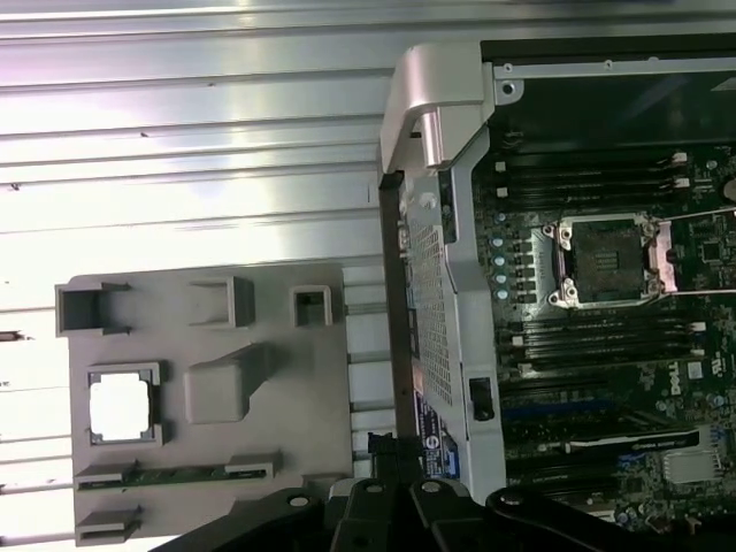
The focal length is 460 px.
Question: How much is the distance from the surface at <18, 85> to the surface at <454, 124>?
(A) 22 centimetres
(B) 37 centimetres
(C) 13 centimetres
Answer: B

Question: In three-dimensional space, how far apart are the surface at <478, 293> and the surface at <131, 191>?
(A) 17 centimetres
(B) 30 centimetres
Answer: B

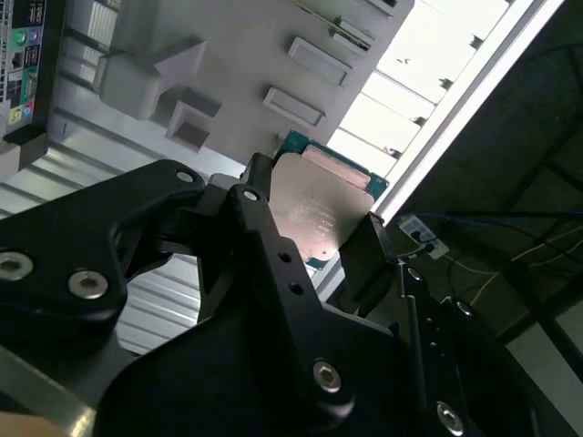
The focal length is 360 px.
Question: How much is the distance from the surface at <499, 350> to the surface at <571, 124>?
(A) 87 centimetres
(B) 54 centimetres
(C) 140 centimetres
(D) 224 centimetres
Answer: C

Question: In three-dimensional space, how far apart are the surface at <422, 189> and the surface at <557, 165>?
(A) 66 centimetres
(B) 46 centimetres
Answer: B

